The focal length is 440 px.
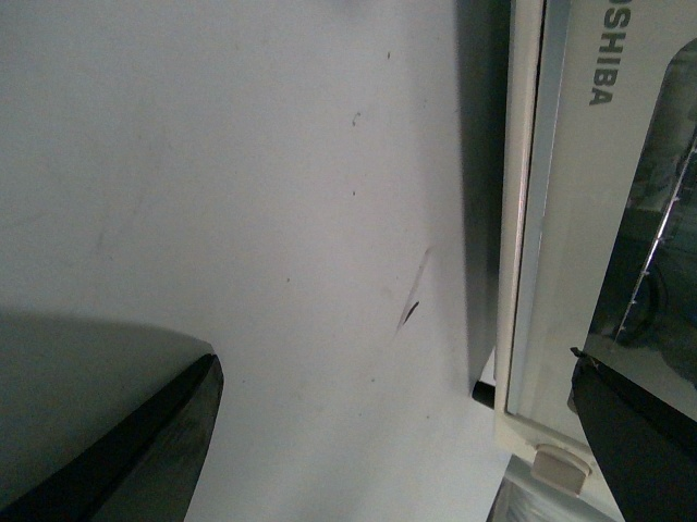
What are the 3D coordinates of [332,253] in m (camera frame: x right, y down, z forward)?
(-0.004, -0.004, 0.127)

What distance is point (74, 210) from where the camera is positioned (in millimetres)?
67

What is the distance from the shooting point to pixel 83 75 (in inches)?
2.45

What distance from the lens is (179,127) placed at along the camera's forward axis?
0.076 metres

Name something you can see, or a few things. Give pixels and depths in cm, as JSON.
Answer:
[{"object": "oven", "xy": [566, 218], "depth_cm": 16.6}]

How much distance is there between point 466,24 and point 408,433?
0.199 metres

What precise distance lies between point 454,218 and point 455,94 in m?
0.057

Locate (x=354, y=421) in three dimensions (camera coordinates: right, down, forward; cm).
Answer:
(0.3, 6.2, 17.4)

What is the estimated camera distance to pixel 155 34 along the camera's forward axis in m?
0.069

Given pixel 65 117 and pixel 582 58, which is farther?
pixel 582 58

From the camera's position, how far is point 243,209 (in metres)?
0.094

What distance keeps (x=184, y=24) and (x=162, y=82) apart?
10 millimetres

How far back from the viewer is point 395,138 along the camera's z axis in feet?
0.456

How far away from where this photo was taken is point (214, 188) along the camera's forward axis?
86 millimetres

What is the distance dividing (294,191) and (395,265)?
2.70 inches

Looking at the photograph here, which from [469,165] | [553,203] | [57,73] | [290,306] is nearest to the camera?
[57,73]

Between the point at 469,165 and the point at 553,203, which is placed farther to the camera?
the point at 469,165

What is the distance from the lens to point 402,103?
13.6cm
